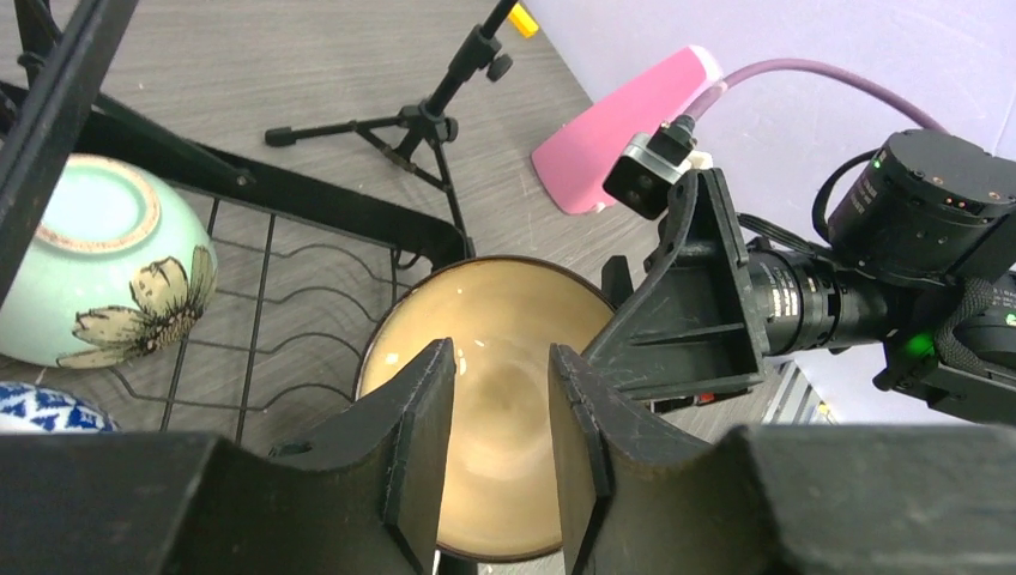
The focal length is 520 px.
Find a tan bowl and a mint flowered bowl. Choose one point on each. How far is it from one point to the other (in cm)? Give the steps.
Tan bowl: at (509, 304), depth ~ 24.2 cm
Mint flowered bowl: at (114, 282), depth ~ 24.3 cm
Difference across the image ~ 18.8 cm
Depth difference = 24.3 - 24.2 = 0.1 cm
Straight-line distance = sqrt(difference across the image**2 + depth difference**2) = sqrt(18.8**2 + 0.1**2) = 18.8 cm
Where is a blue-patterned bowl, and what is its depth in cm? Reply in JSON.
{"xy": [40, 410], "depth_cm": 21.6}
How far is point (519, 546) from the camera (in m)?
0.205
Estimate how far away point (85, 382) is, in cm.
27.9
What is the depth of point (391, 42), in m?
0.551
